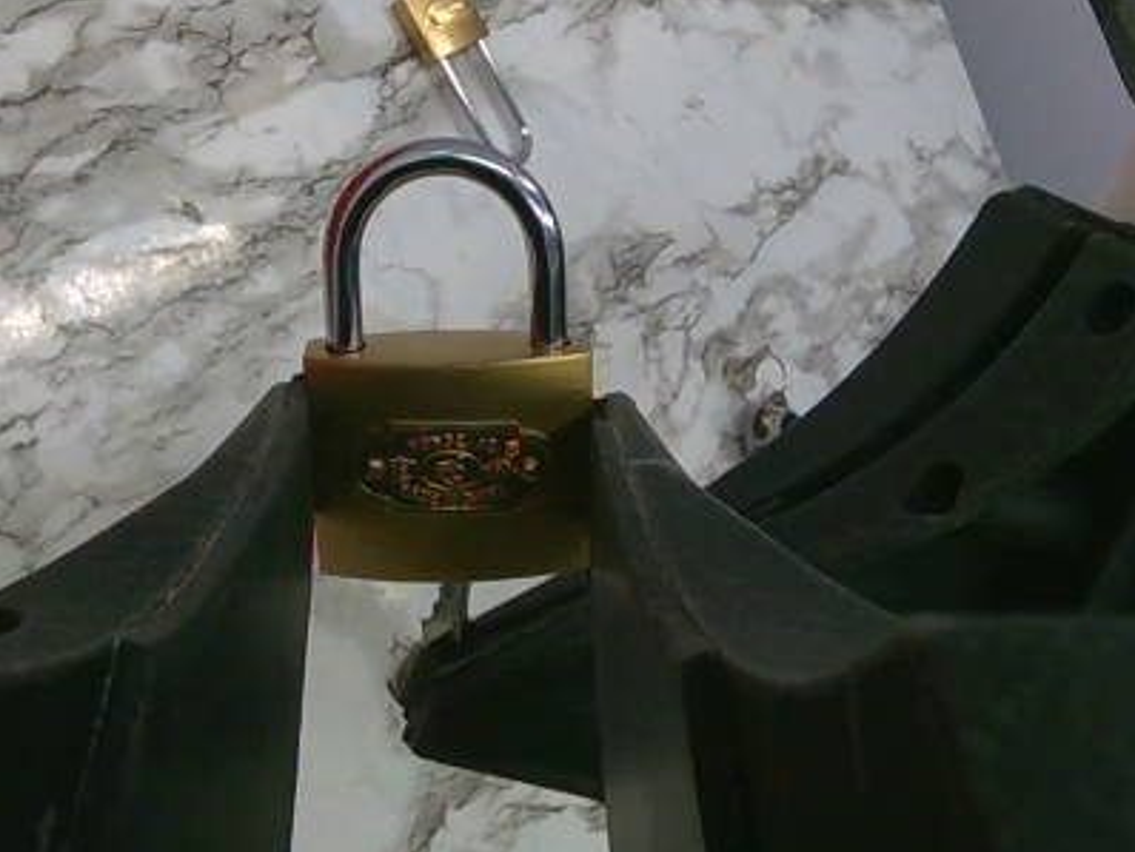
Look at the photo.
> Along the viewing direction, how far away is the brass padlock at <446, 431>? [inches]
It's roughly 6 inches from the lens.
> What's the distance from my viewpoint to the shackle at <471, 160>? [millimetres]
The depth is 135 millimetres.
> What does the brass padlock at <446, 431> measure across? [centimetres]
It's about 4 centimetres across.
